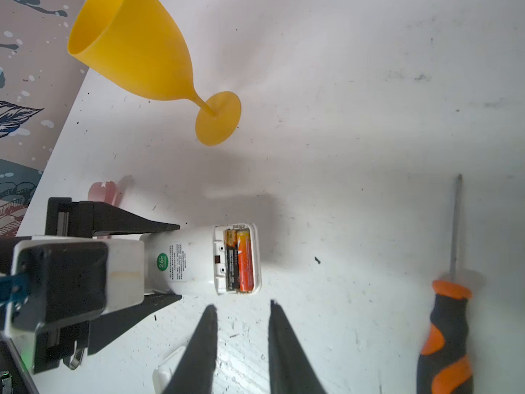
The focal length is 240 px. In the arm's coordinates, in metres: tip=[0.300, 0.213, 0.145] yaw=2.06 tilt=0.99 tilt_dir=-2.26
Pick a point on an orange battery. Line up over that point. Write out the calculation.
Orange battery: pixel (242, 233)
Spot straight below the gripper: (321, 303)
Gap right in the picture ≈ -0.043 m
Gap up in the picture ≈ 0.048 m
Picture right, in the arm's axes = (cos(yaw), sin(yaw)) = (cos(2.06), sin(2.06)) = (-0.470, 0.883)
Picture up, in the arm's axes = (-sin(yaw), cos(yaw)) = (-0.883, -0.470)
Move = gap right × picture right + gap up × picture up = -0.043 × (-0.470, 0.883) + 0.048 × (-0.883, -0.470) = (-0.022, -0.061) m
Target = tip + move = (0.300, 0.213) + (-0.022, -0.061) = (0.278, 0.152) m
Length of the move = √((-0.022)² + (-0.061)²) = 0.065 m
Already lined up (within 0.02 m)? 0.065 ≥ 0.02, so no
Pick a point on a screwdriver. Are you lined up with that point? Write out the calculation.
Screwdriver: pixel (445, 374)
Spot straight below the gripper: (321, 303)
Gap right in the picture ≈ 0.070 m
Gap up in the picture ≈ -0.033 m
Picture right, in the arm's axes = (cos(yaw), sin(yaw)) = (cos(2.06), sin(2.06)) = (-0.470, 0.883)
Picture up, in the arm's axes = (-sin(yaw), cos(yaw)) = (-0.883, -0.470)
Move = gap right × picture right + gap up × picture up = 0.070 × (-0.470, 0.883) + (-0.033) × (-0.883, -0.470) = (-0.004, 0.077) m
Target = tip + move = (0.300, 0.213) + (-0.004, 0.077) = (0.296, 0.290) m
Length of the move = √((-0.004)² + 0.077²) = 0.077 m
Lined up (within 0.02 m)? 0.077 ≥ 0.02, so no
